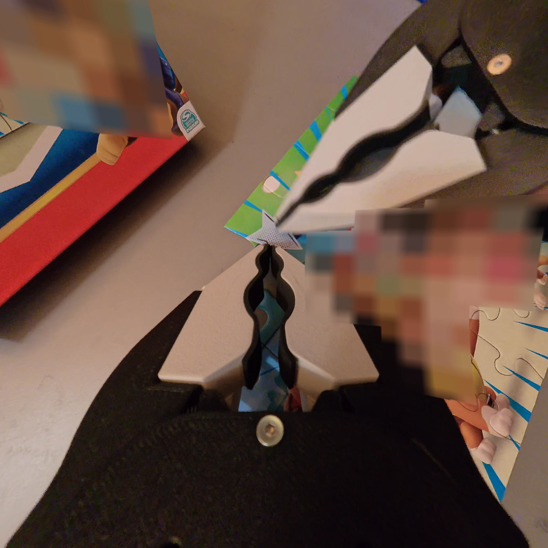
Which sits closer to the camera, the red puzzle box at (89, 207) or the assembled puzzle at (261, 204), in this frame?
[A] the assembled puzzle
[B] the red puzzle box
Answer: B
Find the distance between the grey table at (148, 311) and the camera.
[A] 11.6 inches
[B] 5.5 inches
[C] 24.6 inches
Answer: B
camera to the spot at pixel (361, 355) distance pls
[A] 18.6 inches
[B] 5.3 inches
[C] 2.8 inches
[D] 9.9 inches
Answer: C
Is the gap between the camera and the spot at pixel (24, 477) smaller than 3.5 inches?
[A] No
[B] Yes
Answer: A
The assembled puzzle at (261, 204) from the spot at pixel (503, 402), distance?
[A] 8.1 inches
[B] 1.2 inches
[C] 4.2 inches
[D] 2.2 inches
Answer: A
depth of the spot at pixel (394, 46)
[A] 8.4 inches
[B] 4.1 inches
[C] 2.0 inches
[D] 1.0 inches
Answer: B
